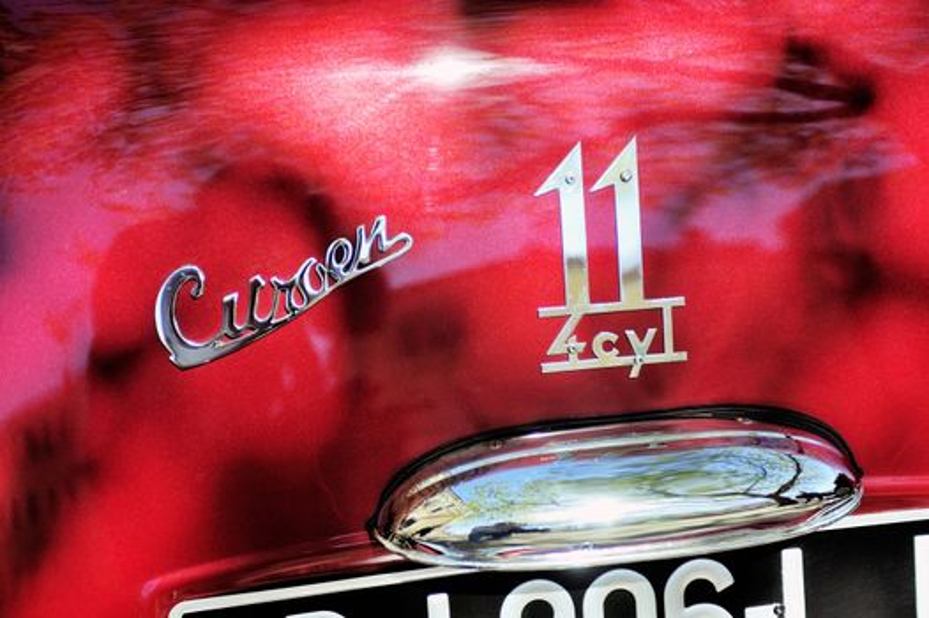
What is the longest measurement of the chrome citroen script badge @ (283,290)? Approximately 5.9 inches.
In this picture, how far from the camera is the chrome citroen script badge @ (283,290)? Approximately 32.4 inches.
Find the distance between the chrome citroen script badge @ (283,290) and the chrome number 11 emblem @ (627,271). Approximately 7.5 inches.
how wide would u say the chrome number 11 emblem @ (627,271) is Approximately 3.2 inches.
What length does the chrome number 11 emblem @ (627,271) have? Approximately 5.0 inches.
